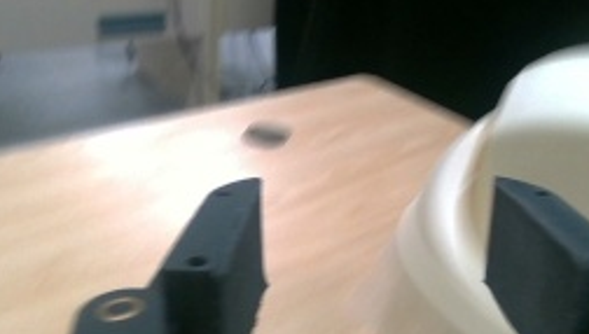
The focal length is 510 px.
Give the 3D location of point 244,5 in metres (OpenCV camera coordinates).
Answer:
(-0.164, -0.536, 1.728)

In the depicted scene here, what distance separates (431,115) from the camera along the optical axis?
0.658 metres

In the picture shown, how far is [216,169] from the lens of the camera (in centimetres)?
48.5

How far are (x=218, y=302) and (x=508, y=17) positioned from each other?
1.367 m

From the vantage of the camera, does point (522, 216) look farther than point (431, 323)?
No

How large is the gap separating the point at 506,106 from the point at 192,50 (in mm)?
1618

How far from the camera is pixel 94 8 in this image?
1.448 m

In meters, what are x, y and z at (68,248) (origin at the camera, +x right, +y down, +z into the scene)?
(-0.160, 0.059, 0.370)

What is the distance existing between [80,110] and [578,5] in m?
1.543

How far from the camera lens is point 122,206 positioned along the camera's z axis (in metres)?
0.420

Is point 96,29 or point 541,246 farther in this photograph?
point 96,29

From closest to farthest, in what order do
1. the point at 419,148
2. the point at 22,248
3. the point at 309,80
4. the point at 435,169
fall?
the point at 435,169 < the point at 22,248 < the point at 419,148 < the point at 309,80

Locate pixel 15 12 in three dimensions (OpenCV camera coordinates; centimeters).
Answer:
(-70.5, -39.0, 134.2)

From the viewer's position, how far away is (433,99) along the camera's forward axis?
1508 millimetres

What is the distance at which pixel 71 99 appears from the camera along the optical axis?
187.3 centimetres

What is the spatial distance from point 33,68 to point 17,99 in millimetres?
281

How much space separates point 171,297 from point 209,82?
1.735 meters

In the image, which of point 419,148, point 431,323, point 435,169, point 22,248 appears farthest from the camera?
point 419,148

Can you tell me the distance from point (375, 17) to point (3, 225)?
1.403 m

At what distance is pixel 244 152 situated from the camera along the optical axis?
51.8 centimetres

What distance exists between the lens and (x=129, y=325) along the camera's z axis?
0.209 feet

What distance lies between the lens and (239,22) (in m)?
1.743

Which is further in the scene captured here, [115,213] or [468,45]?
[468,45]
